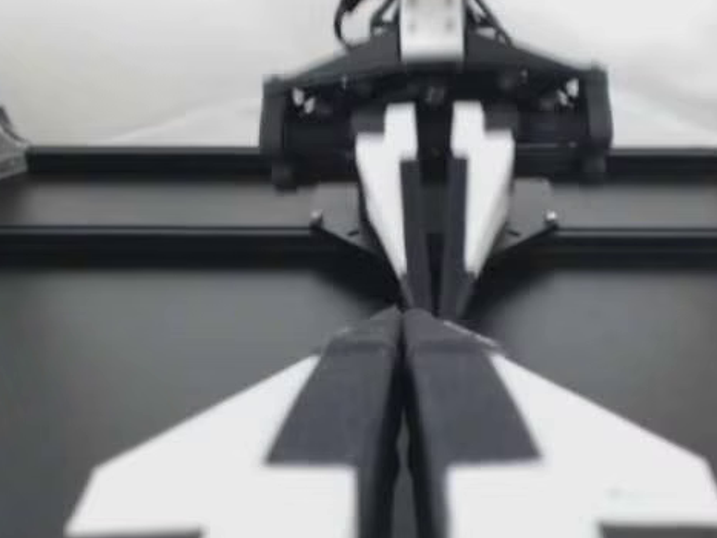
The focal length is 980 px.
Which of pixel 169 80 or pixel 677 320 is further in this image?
pixel 169 80

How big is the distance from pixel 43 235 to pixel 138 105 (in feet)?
0.817

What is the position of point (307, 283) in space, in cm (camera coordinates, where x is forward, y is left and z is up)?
(73.8, 3.8, -1.1)

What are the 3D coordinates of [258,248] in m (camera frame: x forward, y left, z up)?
(0.786, 0.079, 0.016)

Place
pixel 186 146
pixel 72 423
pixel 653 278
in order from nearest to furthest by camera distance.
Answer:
pixel 72 423 < pixel 653 278 < pixel 186 146

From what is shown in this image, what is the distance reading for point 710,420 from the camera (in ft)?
1.887

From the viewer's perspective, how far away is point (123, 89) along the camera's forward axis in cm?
98.8

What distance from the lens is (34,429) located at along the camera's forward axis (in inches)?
23.45

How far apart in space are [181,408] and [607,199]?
1.404ft

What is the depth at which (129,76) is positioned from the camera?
98.4 cm

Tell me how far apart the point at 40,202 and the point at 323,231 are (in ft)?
0.906

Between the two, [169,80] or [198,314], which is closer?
[198,314]

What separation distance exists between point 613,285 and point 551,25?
0.348 meters

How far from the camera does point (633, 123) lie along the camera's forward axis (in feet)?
3.156

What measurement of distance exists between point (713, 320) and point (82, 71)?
63.5 centimetres

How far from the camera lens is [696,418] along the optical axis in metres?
0.577

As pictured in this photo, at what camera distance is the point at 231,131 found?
1034 mm

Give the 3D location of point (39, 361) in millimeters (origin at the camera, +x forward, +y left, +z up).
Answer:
(661, 211, -62)

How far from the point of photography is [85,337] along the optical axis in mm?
685

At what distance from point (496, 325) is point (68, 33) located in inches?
20.75

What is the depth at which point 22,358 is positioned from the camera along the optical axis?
0.663 m

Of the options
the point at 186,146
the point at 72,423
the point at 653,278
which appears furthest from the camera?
the point at 186,146
